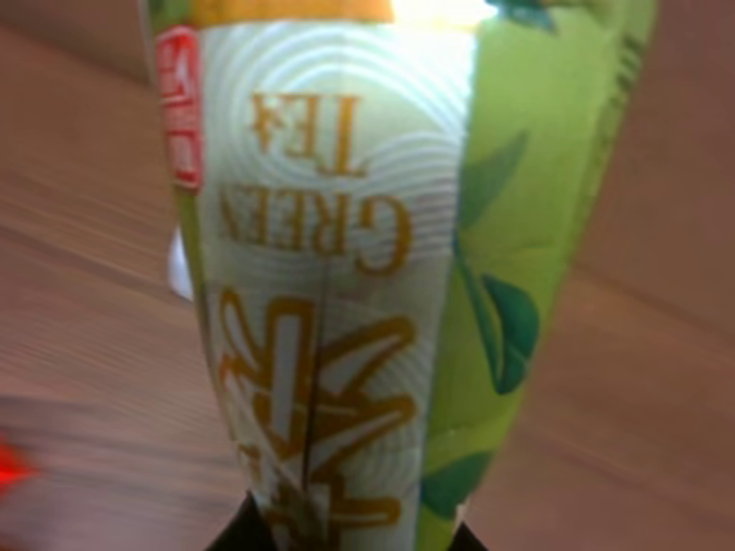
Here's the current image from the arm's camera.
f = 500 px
Which sits in front relative to the camera, point 17,265 or the green tea packet near 352,260?
A: the green tea packet near 352,260 B: point 17,265
=> A
Need depth of point 34,498 from the camera.
A: 468 mm B: 284 mm C: 105 mm D: 173 mm
=> B
Checking: how far is point 712,325 from my camera right now?
A: 477 mm B: 699 mm
=> A
